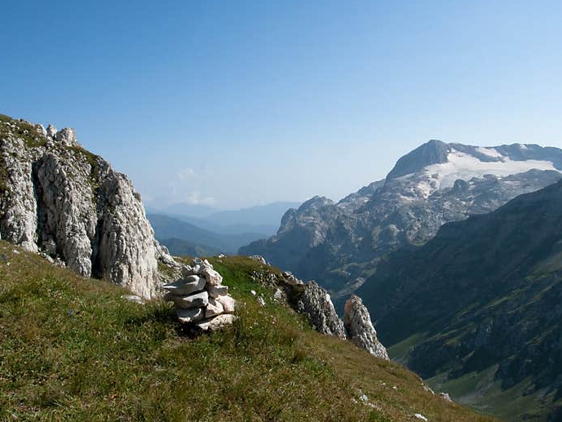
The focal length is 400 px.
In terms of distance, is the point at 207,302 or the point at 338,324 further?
the point at 338,324

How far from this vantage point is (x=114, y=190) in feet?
160

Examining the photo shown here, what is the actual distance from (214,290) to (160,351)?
2.83 m

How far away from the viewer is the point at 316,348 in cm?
1567

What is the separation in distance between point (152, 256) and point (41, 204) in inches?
509

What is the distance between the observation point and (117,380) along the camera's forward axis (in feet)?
30.2

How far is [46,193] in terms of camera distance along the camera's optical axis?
43.8 m

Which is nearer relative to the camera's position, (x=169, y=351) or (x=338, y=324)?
(x=169, y=351)

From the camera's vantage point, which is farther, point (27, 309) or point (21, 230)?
point (21, 230)

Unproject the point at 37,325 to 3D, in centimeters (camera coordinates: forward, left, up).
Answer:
(1052, 611, -290)

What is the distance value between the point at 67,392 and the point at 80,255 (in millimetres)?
37537

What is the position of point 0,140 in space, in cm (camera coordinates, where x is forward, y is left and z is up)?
(4375, 2889, 717)

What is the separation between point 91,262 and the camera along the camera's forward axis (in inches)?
1736

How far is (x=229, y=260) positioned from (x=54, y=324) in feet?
107

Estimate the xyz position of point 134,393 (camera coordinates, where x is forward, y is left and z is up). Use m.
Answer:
(8.82, 3.15, -3.96)

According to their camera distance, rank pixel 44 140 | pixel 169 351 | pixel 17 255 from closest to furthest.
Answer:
1. pixel 169 351
2. pixel 17 255
3. pixel 44 140

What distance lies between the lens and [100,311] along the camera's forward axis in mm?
12138

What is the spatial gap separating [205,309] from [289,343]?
283cm

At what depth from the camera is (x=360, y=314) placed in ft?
169

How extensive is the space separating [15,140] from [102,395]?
4523cm

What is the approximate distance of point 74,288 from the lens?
45.1ft

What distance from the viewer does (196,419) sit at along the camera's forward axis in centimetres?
844

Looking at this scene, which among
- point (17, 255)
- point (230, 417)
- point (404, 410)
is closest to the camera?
point (230, 417)
